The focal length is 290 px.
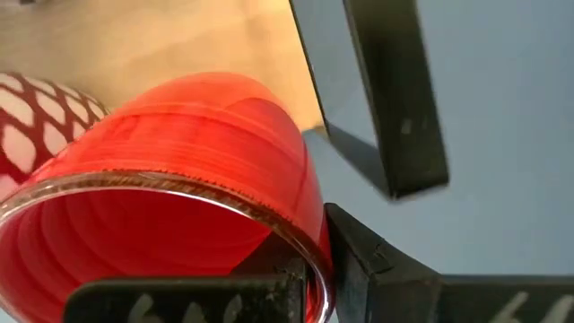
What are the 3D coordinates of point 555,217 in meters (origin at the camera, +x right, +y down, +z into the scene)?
(0.225, 0.045, 0.243)

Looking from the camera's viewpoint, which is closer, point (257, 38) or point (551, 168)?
point (257, 38)

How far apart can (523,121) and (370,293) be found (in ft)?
0.797

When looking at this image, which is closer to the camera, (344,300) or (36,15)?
(344,300)

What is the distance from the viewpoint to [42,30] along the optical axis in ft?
0.527

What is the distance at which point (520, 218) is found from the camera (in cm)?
24.3

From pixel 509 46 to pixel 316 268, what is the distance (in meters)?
0.236

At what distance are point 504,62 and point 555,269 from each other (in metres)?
0.189

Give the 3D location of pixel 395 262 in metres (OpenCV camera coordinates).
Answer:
(0.023, 0.021, 0.063)

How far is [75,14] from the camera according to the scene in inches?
6.29

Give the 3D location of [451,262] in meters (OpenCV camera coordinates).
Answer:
(0.142, 0.086, 0.252)

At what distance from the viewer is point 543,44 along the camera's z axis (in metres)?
0.210

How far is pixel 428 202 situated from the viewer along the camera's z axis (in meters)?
0.239

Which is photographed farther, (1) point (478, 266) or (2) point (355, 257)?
(1) point (478, 266)

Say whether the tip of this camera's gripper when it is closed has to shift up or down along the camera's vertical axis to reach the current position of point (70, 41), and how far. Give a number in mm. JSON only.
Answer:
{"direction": "up", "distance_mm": 89}

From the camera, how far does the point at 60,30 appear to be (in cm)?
16.1

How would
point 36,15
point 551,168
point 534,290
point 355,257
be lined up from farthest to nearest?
point 551,168
point 36,15
point 355,257
point 534,290

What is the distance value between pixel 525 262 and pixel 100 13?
1.208ft

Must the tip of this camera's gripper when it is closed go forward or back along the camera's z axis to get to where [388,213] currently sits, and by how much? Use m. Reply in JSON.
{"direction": "forward", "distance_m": 0.132}

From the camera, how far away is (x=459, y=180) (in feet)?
0.770

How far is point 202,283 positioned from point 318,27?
0.679ft

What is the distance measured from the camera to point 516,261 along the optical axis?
252 millimetres

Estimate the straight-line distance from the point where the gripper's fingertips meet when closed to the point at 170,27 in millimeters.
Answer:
133

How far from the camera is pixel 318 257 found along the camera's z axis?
0.071 m

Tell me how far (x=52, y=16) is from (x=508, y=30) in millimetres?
294

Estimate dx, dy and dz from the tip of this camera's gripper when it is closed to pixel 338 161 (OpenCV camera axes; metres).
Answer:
(0.029, -0.021, 0.121)

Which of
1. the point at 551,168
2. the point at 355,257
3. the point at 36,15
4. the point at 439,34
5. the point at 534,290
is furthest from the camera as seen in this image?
the point at 551,168
